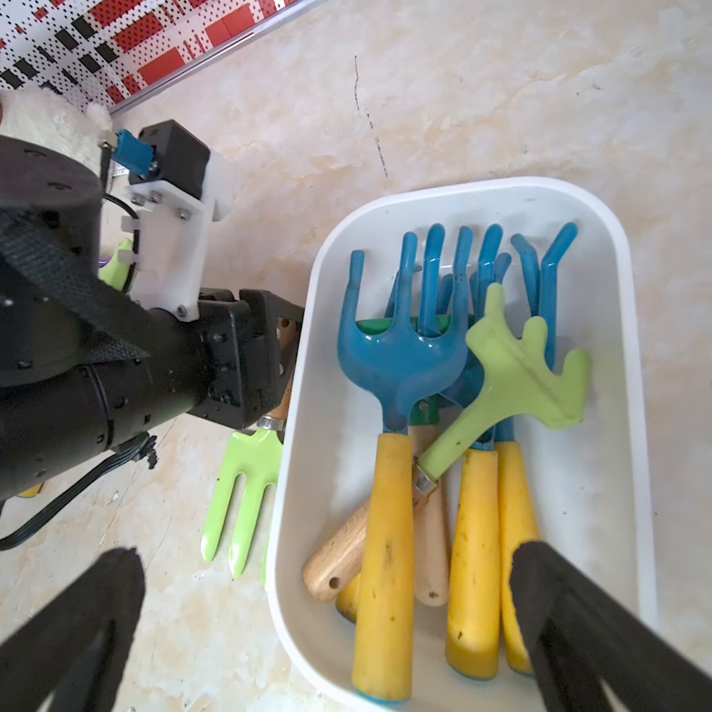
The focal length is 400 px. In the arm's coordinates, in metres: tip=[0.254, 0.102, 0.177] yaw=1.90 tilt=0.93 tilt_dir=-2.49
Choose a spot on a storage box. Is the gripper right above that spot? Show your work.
Storage box: at (636, 369)
Spot straight below the gripper: (410, 558)
Offset right in the picture ~ 0.100 m
Offset up in the picture ~ 0.069 m
Picture right, in the arm's axes = (cos(yaw), sin(yaw)) = (cos(1.90), sin(1.90)) = (-0.323, 0.946)
Picture up, in the arm's axes = (-sin(yaw), cos(yaw)) = (-0.946, -0.323)
Move = offset right * picture right + offset up * picture up = 0.100 * (-0.323, 0.946) + 0.069 * (-0.946, -0.323) = (-0.098, 0.072) m
New position = tip + move = (0.254, 0.102) + (-0.098, 0.072) = (0.156, 0.174) m
Length of the move = sqrt((-0.098)**2 + 0.072**2) = 0.122 m
Lined up (within 0.02 m)? 0.122 >= 0.02, so no
